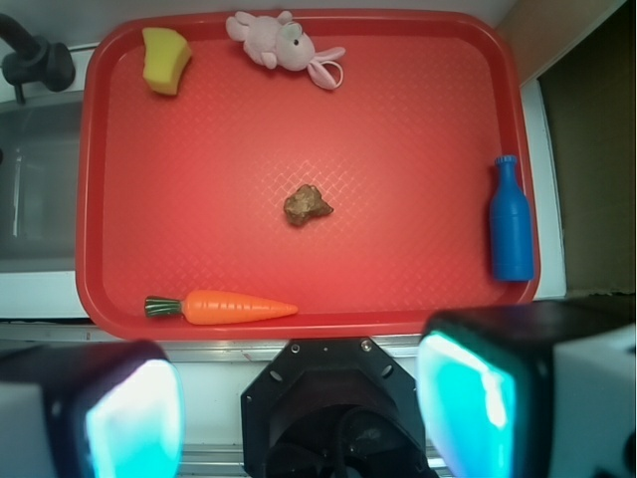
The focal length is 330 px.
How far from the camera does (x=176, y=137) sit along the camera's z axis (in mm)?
314

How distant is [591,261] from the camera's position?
29.3 cm

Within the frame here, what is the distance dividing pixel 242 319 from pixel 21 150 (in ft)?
0.993

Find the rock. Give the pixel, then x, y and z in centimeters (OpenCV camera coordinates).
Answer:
(306, 202), at (0.3, -3.7, 29.6)

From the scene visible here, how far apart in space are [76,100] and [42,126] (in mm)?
47

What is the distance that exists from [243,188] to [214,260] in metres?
0.072

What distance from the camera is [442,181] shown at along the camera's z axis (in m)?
0.312

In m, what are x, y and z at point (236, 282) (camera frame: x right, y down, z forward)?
(-0.061, 0.035, 0.301)

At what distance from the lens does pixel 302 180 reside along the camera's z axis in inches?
12.24

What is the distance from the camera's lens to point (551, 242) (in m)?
0.323

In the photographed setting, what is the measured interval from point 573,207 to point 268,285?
31.4 centimetres

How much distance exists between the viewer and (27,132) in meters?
0.327

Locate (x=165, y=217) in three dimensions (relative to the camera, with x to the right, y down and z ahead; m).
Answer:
(-0.129, -0.025, 0.307)

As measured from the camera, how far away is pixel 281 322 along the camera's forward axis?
28.5 centimetres

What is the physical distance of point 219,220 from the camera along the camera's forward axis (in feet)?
1.006

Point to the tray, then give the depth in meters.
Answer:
(419, 120), 0.318 meters
